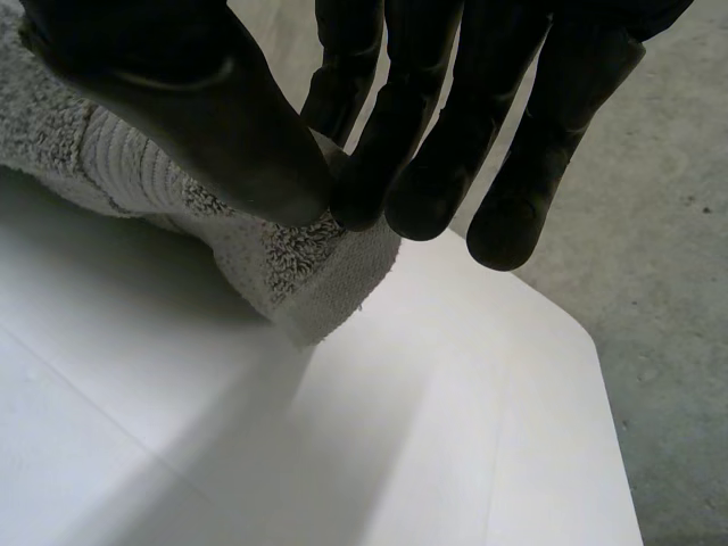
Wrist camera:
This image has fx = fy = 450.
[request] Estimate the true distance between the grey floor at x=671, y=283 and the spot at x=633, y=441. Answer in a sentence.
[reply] It comes to 0.257 m.
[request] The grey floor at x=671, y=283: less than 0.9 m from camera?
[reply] Yes.
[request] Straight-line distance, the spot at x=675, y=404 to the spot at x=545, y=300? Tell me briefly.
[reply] Approximately 0.243 m.
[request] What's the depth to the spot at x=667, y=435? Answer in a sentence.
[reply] The camera is 0.651 m from the spot at x=667, y=435.
